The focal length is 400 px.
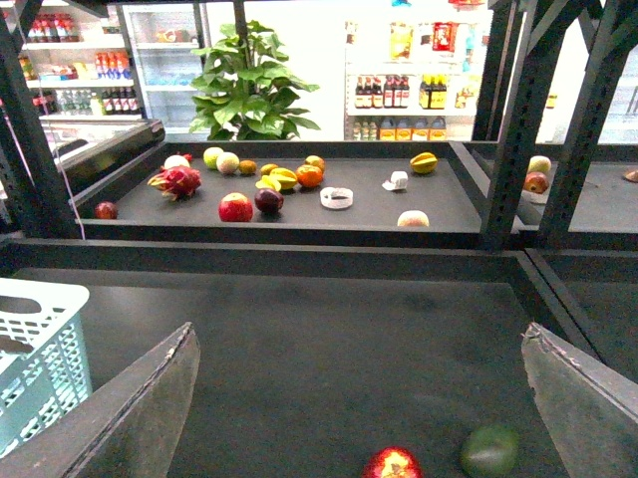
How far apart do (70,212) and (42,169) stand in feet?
0.398

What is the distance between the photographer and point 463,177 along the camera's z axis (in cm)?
127.5

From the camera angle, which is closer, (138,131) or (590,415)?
(590,415)

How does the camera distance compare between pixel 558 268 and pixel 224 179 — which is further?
pixel 224 179

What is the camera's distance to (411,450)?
53.5 cm

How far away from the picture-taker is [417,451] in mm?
533

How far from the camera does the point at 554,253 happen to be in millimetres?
834

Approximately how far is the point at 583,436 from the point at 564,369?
13 millimetres

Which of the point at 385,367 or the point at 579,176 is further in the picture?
the point at 579,176

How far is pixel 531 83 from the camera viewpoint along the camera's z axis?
68.0 centimetres

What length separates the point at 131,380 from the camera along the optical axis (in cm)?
7.8

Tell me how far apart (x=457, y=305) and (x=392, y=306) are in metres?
0.127

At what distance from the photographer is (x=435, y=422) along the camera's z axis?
0.570m

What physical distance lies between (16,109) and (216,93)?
5.545ft

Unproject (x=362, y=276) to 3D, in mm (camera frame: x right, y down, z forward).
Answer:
(93, 71, 868)

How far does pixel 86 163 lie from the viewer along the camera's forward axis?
1.197m

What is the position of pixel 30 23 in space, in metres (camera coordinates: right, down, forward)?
(-0.579, -0.442, 0.788)

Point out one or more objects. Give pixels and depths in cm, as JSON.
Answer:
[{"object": "green fruit", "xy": [489, 450], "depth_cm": 47.6}]
